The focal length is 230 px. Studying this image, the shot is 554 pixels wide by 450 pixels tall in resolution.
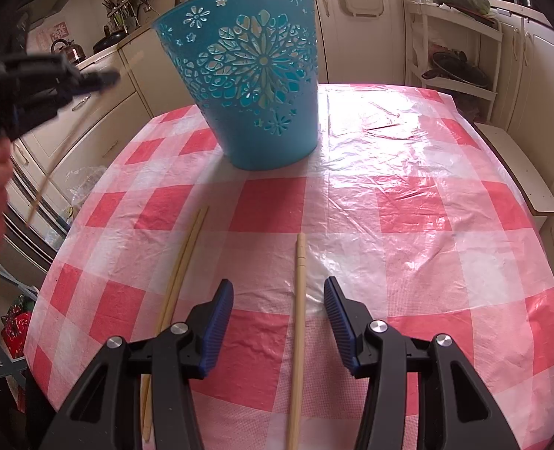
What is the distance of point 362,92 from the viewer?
0.267 m

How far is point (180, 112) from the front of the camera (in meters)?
0.351

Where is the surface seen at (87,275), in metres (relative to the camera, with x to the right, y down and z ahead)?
(-0.194, 0.050, 0.168)

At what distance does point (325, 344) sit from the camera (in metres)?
0.105

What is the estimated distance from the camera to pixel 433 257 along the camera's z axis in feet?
0.386

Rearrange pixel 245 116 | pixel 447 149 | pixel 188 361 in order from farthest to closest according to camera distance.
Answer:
pixel 447 149, pixel 245 116, pixel 188 361

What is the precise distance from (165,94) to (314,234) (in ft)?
4.571

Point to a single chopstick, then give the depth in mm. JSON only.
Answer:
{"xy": [300, 314], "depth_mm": 118}

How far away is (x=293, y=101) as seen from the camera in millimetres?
153

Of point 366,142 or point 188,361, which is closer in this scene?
point 188,361

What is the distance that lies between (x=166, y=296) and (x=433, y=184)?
8.75 inches

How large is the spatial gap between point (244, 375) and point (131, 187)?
0.250 metres

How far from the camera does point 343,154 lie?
0.194 m

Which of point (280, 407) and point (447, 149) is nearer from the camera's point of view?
point (280, 407)

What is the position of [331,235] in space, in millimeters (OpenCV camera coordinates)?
(36, 7, 147)

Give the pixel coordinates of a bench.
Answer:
(516, 165)

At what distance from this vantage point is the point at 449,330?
8.8 cm

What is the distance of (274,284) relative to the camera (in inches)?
5.26

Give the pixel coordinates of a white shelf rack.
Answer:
[460,55]

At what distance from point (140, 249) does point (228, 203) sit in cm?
9.1
